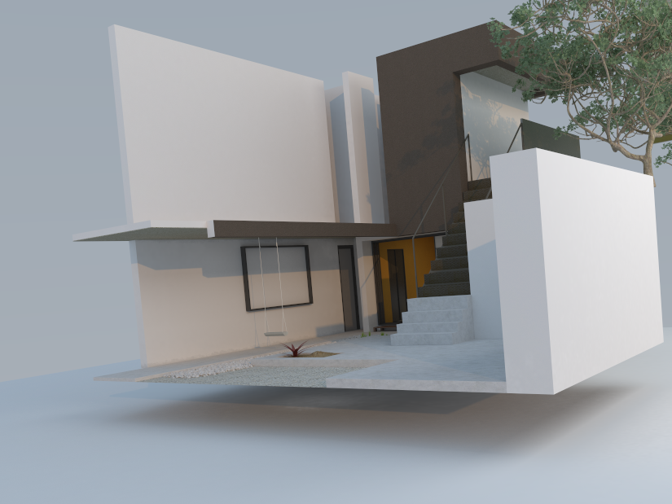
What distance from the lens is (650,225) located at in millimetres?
9909

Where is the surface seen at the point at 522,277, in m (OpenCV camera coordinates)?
(1.82, 0.25, 6.96)

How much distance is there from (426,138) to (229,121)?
12.9 ft

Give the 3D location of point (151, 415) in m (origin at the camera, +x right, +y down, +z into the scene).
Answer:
(-2.96, 2.62, 11.42)

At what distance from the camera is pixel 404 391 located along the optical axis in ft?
38.2

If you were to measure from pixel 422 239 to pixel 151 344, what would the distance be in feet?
26.6

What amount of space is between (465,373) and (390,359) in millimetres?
2092

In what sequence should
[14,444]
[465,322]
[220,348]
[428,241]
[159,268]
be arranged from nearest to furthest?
[14,444] → [465,322] → [159,268] → [220,348] → [428,241]

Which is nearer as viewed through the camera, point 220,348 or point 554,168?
point 554,168

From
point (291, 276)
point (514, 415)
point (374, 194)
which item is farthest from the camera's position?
point (374, 194)

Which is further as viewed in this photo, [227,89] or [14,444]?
[227,89]

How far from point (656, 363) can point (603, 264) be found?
5121 millimetres

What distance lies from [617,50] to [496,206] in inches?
279

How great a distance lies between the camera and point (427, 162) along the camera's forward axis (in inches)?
579

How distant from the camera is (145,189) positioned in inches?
498

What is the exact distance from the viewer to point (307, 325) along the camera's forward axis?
15.6 m

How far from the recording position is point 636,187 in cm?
948

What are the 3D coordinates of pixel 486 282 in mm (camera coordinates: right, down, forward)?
(2441, 487, 11588)

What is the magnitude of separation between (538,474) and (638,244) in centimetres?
426

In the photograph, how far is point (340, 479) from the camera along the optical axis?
265 inches

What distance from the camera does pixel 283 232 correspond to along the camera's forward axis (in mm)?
12402

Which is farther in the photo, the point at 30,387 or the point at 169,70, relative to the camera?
the point at 30,387

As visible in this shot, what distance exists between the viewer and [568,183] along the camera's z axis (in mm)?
7493
